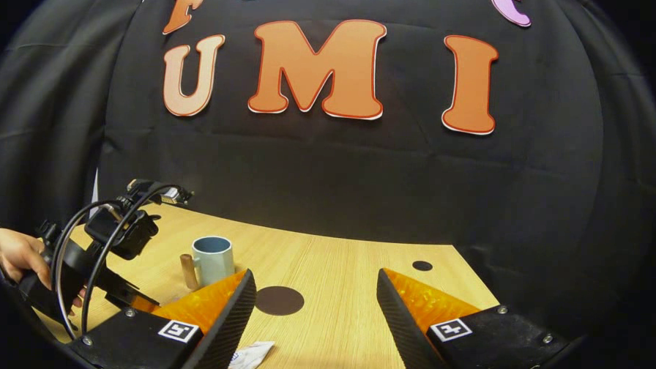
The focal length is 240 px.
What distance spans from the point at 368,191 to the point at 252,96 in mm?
432

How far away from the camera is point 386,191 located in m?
0.61

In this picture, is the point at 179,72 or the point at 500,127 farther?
the point at 179,72

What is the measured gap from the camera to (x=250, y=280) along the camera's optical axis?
0.13 m

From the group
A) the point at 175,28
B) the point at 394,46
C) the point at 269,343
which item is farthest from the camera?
the point at 175,28

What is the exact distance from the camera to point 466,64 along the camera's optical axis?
451 millimetres

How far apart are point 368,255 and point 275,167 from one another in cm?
37.1

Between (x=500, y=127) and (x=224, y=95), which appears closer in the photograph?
(x=500, y=127)

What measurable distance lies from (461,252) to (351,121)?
55.9cm

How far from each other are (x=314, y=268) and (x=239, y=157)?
0.41m

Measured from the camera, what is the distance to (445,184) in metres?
0.57

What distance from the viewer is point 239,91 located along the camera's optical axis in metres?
0.58

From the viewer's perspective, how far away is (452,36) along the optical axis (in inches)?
17.00

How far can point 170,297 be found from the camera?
12.40 inches

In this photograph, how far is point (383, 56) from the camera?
0.49 m

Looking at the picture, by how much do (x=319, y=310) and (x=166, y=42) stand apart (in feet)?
3.57

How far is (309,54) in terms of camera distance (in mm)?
518

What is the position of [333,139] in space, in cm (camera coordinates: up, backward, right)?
(12.9, -58.4, 1.5)

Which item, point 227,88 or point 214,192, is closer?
point 227,88

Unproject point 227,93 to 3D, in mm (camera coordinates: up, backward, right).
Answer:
(300, -592, -292)

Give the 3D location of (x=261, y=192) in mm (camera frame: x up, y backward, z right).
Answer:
(-27, -673, -195)

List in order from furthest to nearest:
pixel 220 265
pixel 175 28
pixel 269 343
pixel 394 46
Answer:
pixel 175 28
pixel 394 46
pixel 220 265
pixel 269 343

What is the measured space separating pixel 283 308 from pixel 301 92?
55.3 cm
